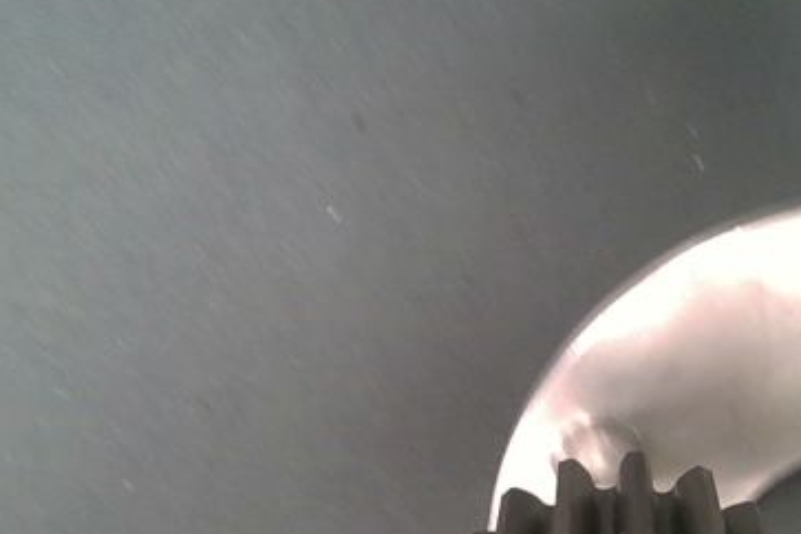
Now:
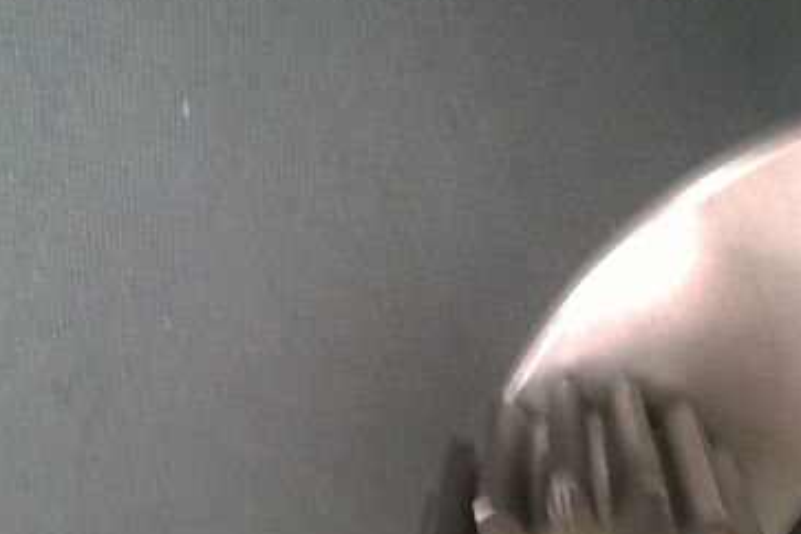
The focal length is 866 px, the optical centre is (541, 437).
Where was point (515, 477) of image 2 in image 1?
on the gripper
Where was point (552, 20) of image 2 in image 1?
[595, 174]
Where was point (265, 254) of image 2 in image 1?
[375, 317]
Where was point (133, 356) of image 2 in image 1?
[265, 383]
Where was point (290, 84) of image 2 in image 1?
[409, 202]
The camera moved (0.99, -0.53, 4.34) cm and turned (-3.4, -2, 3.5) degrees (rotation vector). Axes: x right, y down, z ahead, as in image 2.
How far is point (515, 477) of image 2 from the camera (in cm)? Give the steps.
Match in image 1: it moves with the camera, so can't triangulate
Estimated depth ≈ 9.2 cm
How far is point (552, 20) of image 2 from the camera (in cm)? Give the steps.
Match in image 1: (595, 174)
Lens distortion: small
Corrected for the turn = (595, 174) rotated by (3.4, 2, -3.5) degrees = (609, 112)
Shift in y = 112 - 20 = 92 px
Pixels from centre = 112 - 437 = -325 px
Depth = (focal length · move down - pixels from centre · move ahead) / shift = (866 · (-0.53) - (-325) · 4.34) / 92 = (-458.98 - (-1410.5)) / 92 = 951.52 / 92 = 10.3 cm
